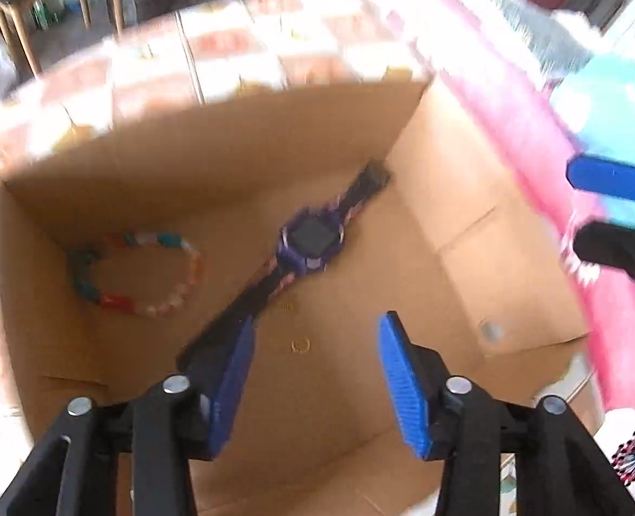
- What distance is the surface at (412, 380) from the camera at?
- 8.1 cm
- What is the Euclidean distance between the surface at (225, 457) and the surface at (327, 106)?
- 24.1 cm
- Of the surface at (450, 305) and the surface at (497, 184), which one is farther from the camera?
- the surface at (450, 305)
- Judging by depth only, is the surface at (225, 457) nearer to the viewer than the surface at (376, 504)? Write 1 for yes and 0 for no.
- 0
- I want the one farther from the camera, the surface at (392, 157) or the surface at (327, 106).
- the surface at (392, 157)
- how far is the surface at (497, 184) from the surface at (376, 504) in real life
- 20.3 cm
